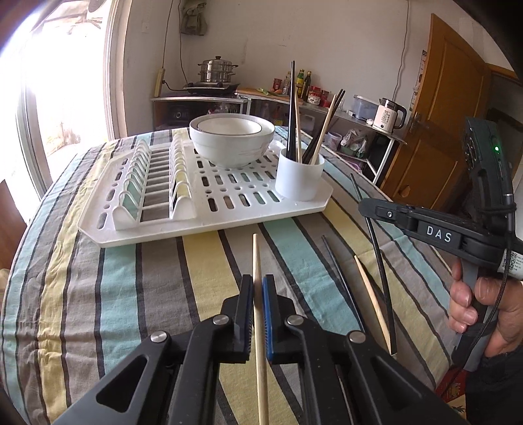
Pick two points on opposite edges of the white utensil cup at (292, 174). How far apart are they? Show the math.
Physical size ~ 6.5 cm
Opposite edges: (276, 172), (320, 179)
Apparent size = sqrt((320 - 276)**2 + (179 - 172)**2) = 45 px
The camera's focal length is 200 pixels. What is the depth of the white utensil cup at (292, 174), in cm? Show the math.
Distance from the camera = focal length * physical size / apparent size = 200 * 6.5 / 45 = 28.9 cm
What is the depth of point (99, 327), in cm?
12.8
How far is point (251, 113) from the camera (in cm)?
122.6
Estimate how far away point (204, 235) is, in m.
0.235
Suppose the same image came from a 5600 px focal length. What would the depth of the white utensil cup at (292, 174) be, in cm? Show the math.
Distance from the camera = focal length * physical size / apparent size = 5600 * 6.5 / 45 = 808.9 cm
